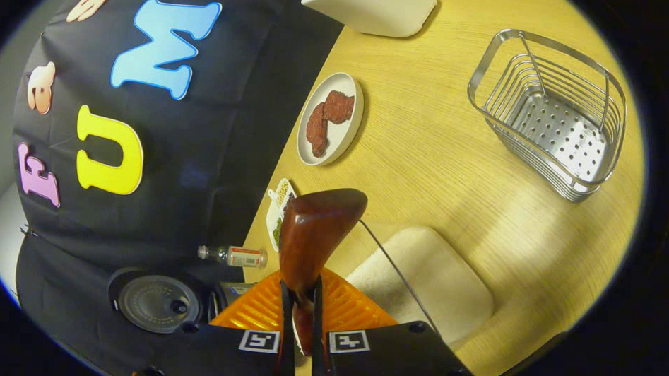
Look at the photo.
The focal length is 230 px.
**Question:** Distance of point 466,128 from the lens? I need it in mm.
**Answer:** 222 millimetres

**Question:** Depth reading at point 296,242? I need it in mm.
**Answer:** 88 millimetres

**Question:** Depth of point 113,153 minus depth of point 392,94? I need it in mm.
**Answer:** 145 millimetres

**Question:** From this vantage point, how far off is point 202,121? I need it in mm.
**Answer:** 579 millimetres

**Question:** What distance separates point 427,128 from the camera? I need it in mm.
**Answer:** 271 millimetres

**Question:** Estimate the true distance between point 466,128 and point 392,94. I need it in mm.
**Answer:** 153 millimetres

**Question:** Guess how far point 249,186 is from the lens. I need it in mm.
**Answer:** 739 millimetres

